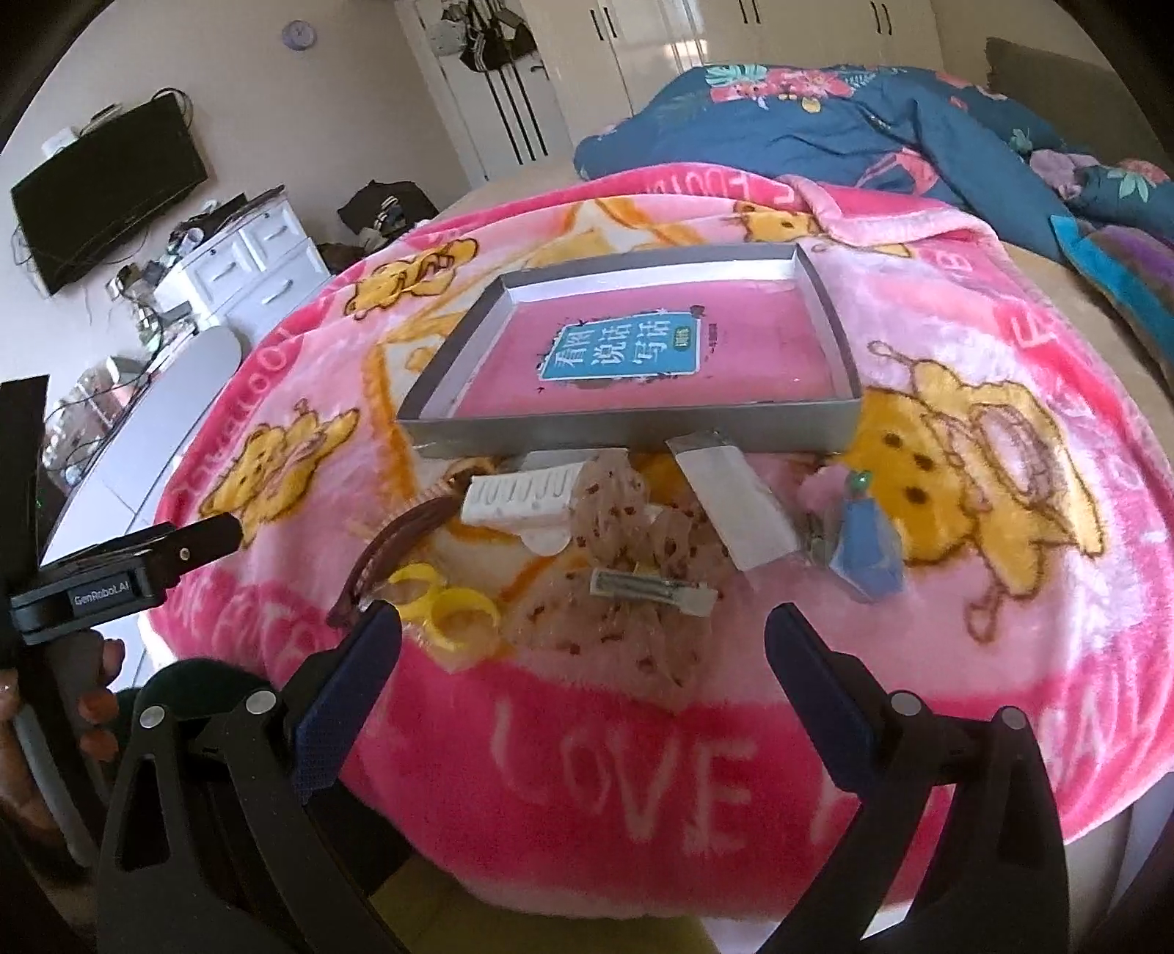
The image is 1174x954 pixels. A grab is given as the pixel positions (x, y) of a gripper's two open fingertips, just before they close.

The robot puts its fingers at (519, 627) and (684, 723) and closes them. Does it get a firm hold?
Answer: No

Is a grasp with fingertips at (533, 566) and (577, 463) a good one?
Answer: Yes

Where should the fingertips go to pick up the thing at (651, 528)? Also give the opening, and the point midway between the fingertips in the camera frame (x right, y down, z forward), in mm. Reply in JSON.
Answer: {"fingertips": [[561, 553], [739, 586]], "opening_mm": 82, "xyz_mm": [27, 38, 192]}

